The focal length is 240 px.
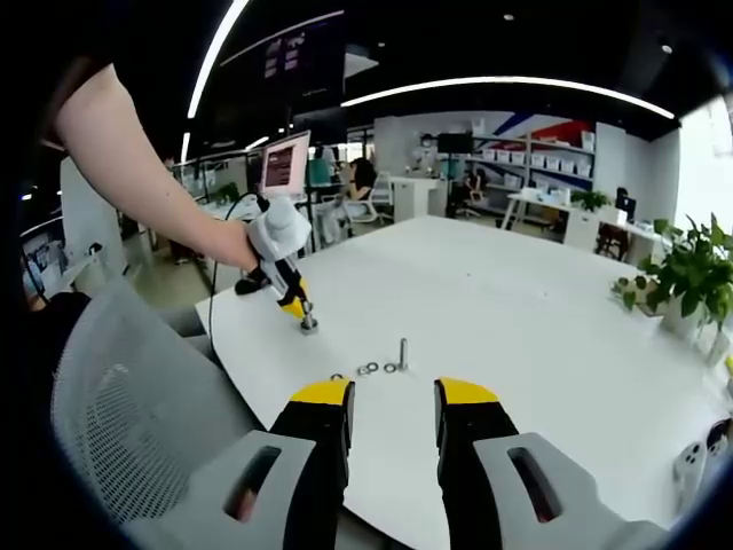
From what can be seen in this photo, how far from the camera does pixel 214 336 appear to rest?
0.40 metres

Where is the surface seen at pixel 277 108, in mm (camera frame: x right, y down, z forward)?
(-2156, -3336, 3682)

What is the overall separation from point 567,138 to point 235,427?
19.934 ft

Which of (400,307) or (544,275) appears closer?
(400,307)

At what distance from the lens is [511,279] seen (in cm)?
60.3

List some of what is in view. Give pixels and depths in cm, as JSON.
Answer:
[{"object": "upright stud", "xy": [403, 352], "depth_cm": 33.3}]

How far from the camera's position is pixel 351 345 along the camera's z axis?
0.40m

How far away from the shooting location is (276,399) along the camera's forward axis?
0.28 meters

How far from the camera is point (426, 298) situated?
52.8 cm

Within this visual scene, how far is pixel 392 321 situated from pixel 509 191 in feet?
17.55

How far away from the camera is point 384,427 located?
254 mm

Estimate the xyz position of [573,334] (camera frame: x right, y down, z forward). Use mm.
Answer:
(386, 123, 375)

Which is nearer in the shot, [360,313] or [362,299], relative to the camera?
[360,313]

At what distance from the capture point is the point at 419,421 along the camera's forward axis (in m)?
0.26

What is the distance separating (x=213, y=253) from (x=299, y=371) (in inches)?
8.49

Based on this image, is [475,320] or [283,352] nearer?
[283,352]

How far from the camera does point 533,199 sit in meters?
2.48

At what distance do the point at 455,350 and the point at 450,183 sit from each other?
13.575ft
